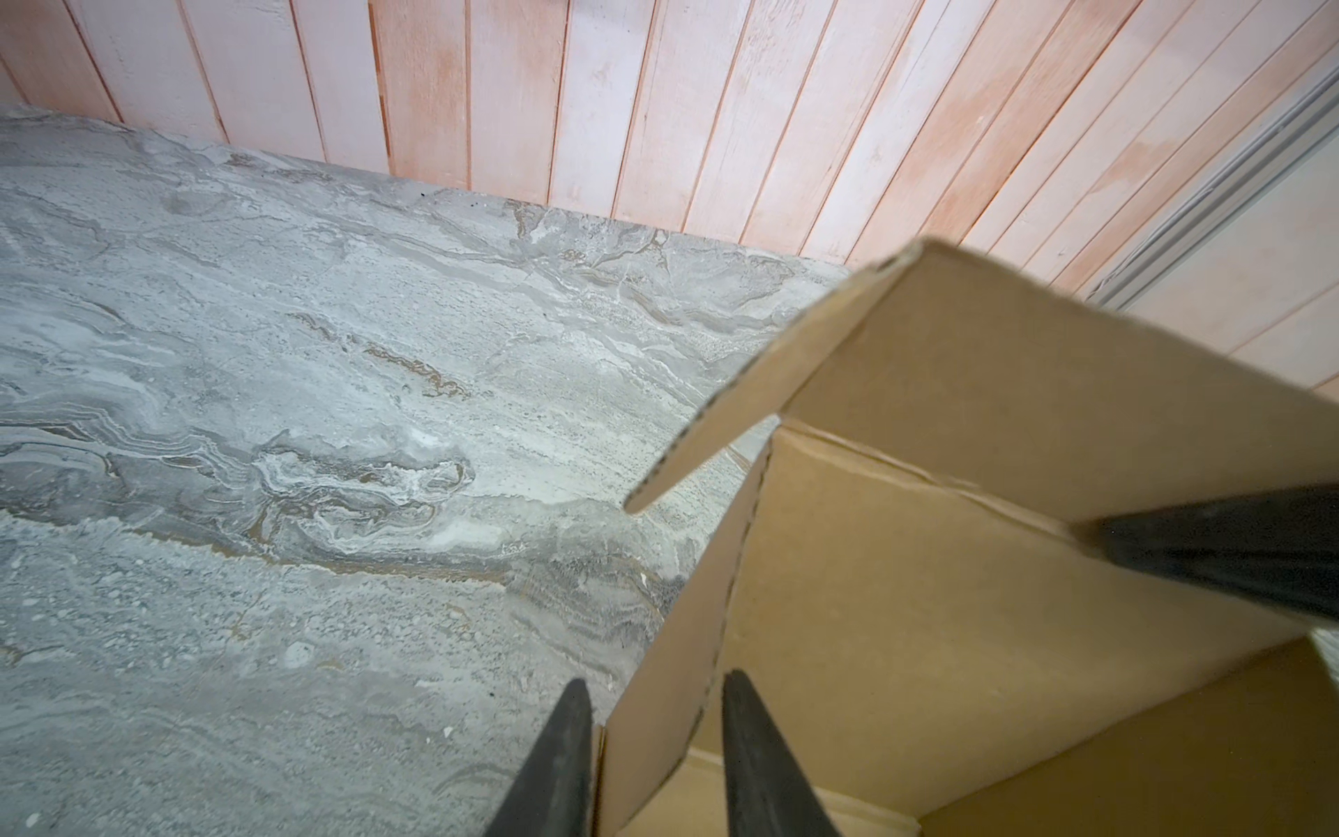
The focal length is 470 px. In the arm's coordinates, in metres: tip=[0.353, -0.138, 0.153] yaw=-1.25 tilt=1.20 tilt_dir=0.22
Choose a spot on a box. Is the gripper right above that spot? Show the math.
Box: at (1062, 428)
Where the gripper would land: (568, 783)
Offset right in the picture ≈ 0.055 m
Offset up in the picture ≈ 0.028 m
Picture right, in the arm's axes = (cos(yaw), sin(yaw)) = (cos(-1.25), sin(-1.25)) = (0.315, -0.949)
Picture up, in the arm's axes = (-sin(yaw), cos(yaw)) = (0.949, 0.315)
Move = offset right × picture right + offset up × picture up = 0.055 × (0.315, -0.949) + 0.028 × (0.949, 0.315) = (0.044, -0.043) m
Target = tip + move = (0.353, -0.138) + (0.044, -0.043) = (0.397, -0.181) m
Length of the move = √(0.044² + (-0.043)²) = 0.062 m
Lined up (within 0.02 m)? 0.062 ≥ 0.02, so no
